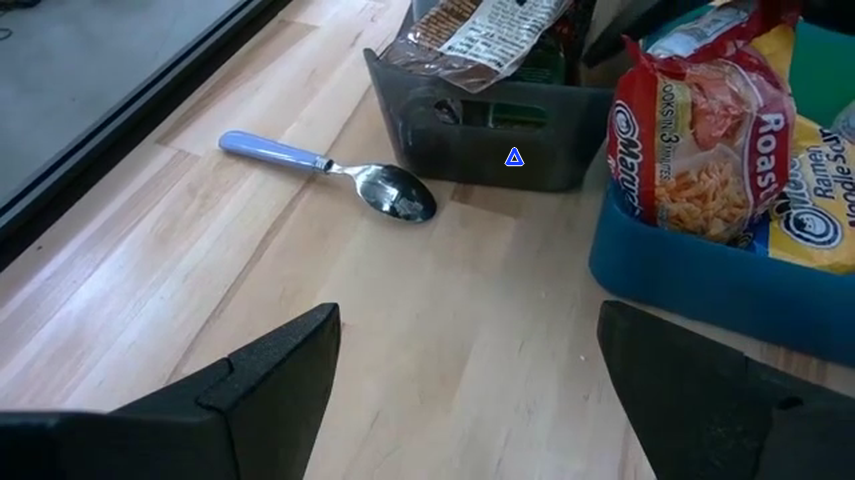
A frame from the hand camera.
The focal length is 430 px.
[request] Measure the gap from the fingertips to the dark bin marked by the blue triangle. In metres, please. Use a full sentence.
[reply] From the fingertips, the distance to the dark bin marked by the blue triangle comes to 0.154 meters.
